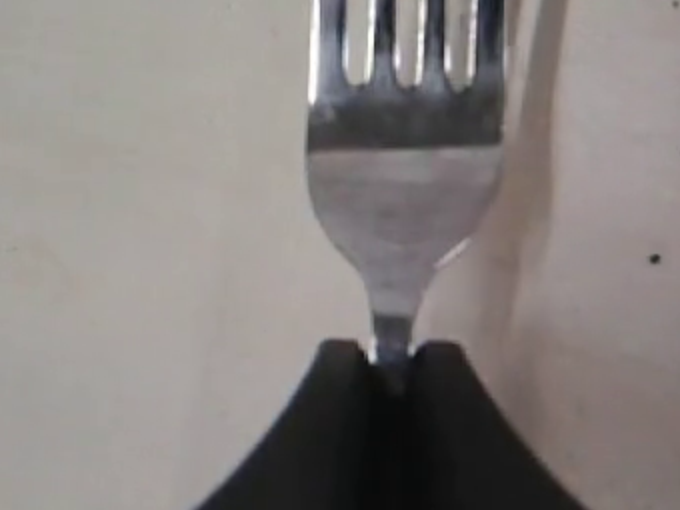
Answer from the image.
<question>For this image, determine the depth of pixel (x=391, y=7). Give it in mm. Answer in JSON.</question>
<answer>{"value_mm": 126}</answer>
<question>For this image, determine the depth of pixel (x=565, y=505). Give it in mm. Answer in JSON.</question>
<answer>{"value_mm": 82}</answer>
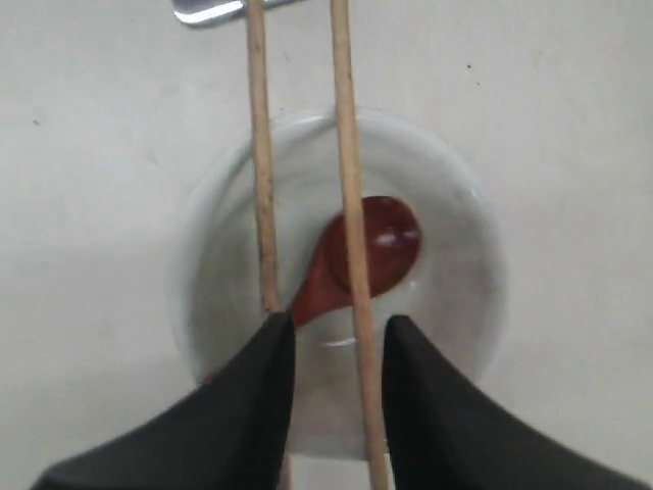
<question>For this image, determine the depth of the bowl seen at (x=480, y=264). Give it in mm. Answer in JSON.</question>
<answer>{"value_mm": 203}</answer>
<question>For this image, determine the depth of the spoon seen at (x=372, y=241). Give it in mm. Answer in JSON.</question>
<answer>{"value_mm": 215}</answer>
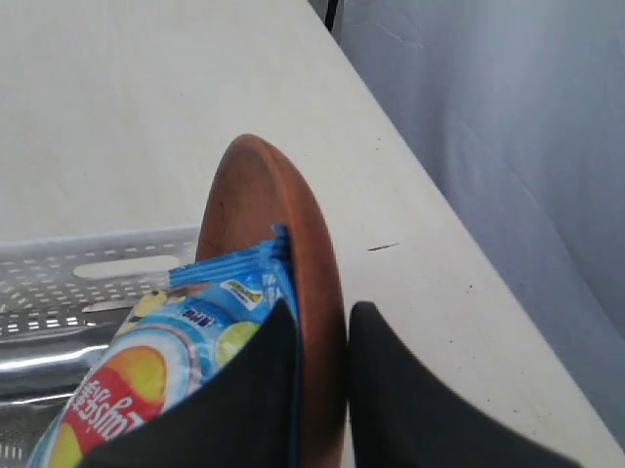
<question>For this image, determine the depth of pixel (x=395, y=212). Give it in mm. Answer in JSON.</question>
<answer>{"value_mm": 369}</answer>
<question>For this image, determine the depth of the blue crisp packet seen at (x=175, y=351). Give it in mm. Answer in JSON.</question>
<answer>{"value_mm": 119}</answer>
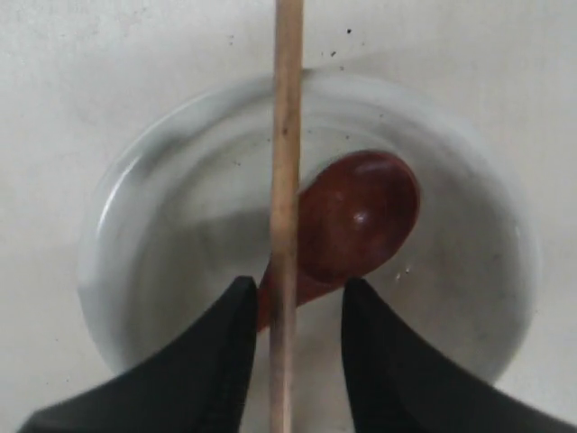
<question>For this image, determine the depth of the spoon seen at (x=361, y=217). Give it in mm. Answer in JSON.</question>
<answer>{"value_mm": 148}</answer>
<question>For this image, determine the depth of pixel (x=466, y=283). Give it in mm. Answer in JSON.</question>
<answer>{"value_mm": 148}</answer>
